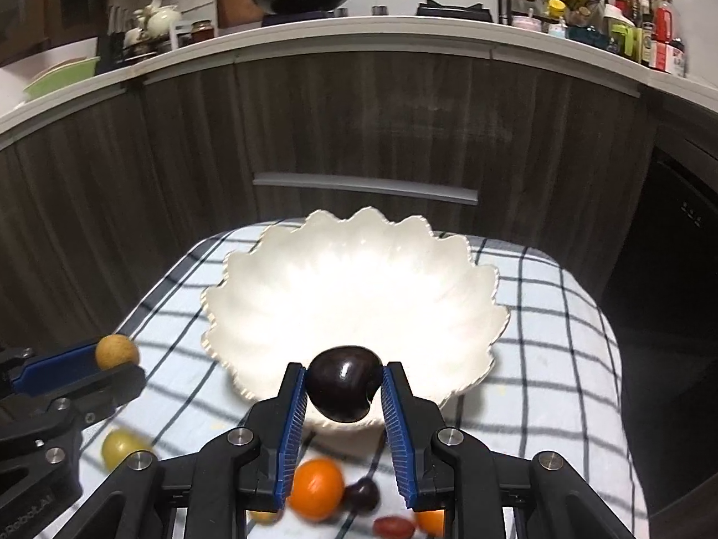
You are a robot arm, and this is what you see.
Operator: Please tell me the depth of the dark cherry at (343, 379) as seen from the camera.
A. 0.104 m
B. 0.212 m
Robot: A.
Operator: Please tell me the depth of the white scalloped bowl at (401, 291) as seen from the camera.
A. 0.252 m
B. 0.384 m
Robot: B.
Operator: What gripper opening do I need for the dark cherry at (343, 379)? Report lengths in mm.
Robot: 23 mm
